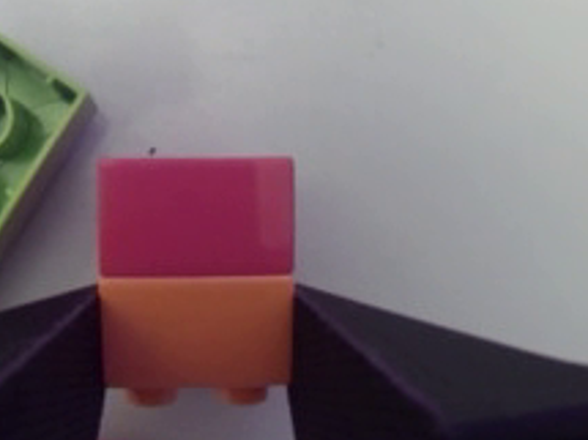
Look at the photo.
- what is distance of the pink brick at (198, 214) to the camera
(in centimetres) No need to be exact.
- about 11cm
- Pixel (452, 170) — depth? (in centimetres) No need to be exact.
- about 15cm
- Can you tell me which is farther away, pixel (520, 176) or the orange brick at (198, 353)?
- pixel (520, 176)
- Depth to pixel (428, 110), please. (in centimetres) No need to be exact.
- about 14cm
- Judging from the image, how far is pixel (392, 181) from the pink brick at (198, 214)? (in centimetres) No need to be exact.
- about 5cm
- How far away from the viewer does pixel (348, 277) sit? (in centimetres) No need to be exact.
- about 14cm
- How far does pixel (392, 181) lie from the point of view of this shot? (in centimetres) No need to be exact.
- about 14cm
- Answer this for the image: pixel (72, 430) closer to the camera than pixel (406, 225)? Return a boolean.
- true
